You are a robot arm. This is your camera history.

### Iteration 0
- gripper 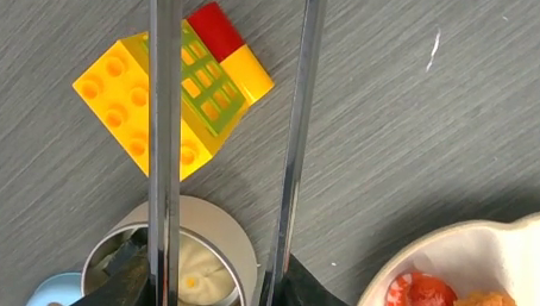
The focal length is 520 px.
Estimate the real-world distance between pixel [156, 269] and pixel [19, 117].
12.3 inches
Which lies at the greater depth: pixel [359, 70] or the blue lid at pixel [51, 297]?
The blue lid at pixel [51, 297]
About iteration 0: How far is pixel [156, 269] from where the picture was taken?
4.7 inches
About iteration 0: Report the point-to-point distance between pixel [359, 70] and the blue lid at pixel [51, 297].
11.5 inches

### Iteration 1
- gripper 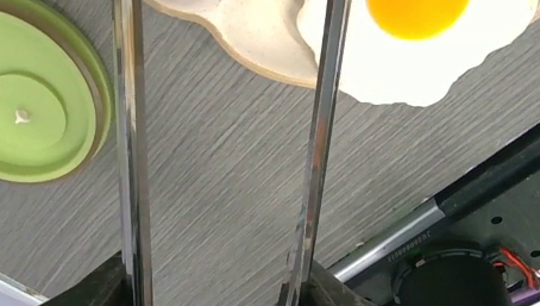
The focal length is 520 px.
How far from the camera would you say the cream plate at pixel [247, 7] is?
8.7 inches
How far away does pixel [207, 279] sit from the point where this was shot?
14.2 inches
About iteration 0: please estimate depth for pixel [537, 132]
13.3 inches
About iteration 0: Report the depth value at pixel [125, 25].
13.8 inches
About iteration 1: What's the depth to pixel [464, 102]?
11.0 inches
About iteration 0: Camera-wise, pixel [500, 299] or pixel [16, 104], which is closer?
Pixel [500, 299]
